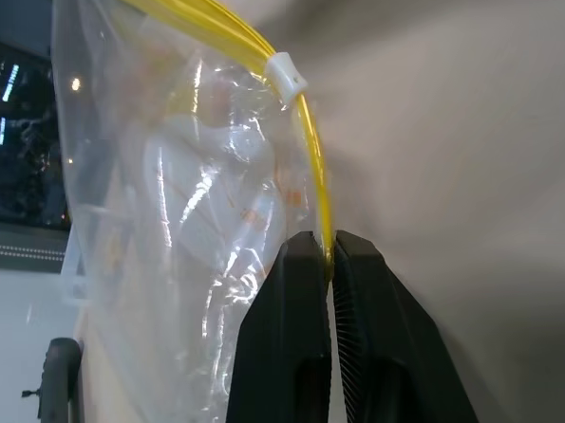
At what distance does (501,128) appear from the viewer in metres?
0.086

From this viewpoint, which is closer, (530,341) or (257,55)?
(530,341)

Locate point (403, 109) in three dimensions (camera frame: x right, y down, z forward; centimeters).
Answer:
(3.6, -3.1, 11.2)

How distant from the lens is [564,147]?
7.5cm

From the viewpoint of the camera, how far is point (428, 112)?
0.104 metres

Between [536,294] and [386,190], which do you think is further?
[386,190]

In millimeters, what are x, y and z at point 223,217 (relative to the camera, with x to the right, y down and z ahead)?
(-24, 3, 153)

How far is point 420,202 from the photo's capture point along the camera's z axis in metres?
0.101

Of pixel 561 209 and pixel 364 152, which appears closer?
pixel 561 209

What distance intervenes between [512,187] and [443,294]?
2.9cm

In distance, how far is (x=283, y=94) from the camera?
0.099m

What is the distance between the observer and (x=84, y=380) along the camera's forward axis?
41.4 cm

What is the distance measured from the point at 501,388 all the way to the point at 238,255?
0.094 metres

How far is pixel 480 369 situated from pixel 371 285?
0.106 ft

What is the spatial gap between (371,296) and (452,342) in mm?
31

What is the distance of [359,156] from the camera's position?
12.3cm

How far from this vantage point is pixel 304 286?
7.2cm
